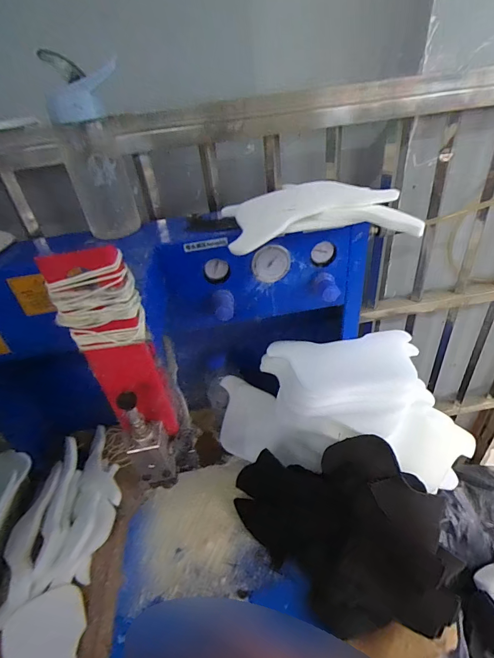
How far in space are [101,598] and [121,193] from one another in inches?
23.79

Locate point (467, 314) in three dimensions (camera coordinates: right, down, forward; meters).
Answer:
(0.558, -0.038, 0.851)

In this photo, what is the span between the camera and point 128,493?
2.082 ft

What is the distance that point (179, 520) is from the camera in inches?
23.30

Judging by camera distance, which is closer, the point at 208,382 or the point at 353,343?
the point at 353,343

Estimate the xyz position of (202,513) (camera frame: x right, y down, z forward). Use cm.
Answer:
(-7.9, 32.6, 59.4)

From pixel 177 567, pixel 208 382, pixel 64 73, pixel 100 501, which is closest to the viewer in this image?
pixel 64 73

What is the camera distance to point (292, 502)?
0.52 metres

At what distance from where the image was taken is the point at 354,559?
47.2 cm

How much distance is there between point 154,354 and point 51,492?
0.50 m

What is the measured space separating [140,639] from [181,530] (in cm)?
14.3

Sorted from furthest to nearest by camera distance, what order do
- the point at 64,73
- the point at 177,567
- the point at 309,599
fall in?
1. the point at 177,567
2. the point at 309,599
3. the point at 64,73

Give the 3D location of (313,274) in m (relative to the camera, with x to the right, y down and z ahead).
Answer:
(0.103, -0.084, 0.521)

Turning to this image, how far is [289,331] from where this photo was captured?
73.1 cm

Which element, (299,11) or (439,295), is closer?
(299,11)

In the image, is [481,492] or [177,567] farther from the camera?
[481,492]

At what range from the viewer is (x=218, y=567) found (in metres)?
0.53

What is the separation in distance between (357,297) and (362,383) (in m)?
0.14

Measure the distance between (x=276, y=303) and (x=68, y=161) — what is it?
0.35 m

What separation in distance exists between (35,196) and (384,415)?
0.72 metres

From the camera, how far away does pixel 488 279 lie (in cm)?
75.2

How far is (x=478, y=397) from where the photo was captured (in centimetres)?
96.5

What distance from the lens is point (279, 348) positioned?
61.2 cm
